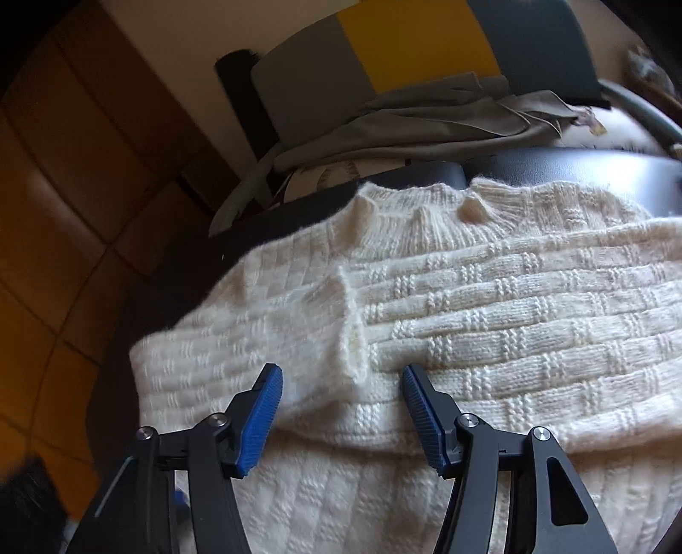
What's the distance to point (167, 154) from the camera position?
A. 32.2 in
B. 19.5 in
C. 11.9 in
A
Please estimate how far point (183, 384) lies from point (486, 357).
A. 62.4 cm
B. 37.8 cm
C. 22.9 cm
C
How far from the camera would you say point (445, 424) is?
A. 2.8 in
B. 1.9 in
A
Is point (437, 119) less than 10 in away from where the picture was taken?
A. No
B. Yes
A
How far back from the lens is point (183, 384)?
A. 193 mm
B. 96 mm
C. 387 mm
A
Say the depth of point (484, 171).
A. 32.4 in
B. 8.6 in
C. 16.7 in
B
